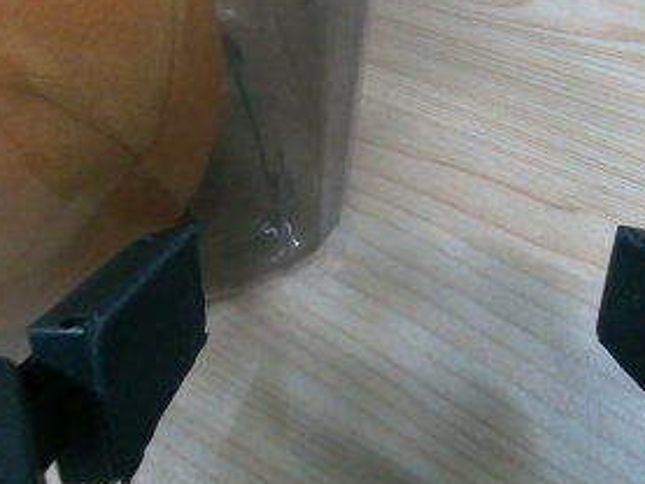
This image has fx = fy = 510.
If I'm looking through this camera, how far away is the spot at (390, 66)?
180 mm from the camera.
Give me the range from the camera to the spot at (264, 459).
It's 114 mm away.
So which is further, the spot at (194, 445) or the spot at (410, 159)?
The spot at (410, 159) is deeper.
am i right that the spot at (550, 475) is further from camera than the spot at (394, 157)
no
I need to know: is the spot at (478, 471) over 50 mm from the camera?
yes
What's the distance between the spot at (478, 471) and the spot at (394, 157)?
I get 91 mm.
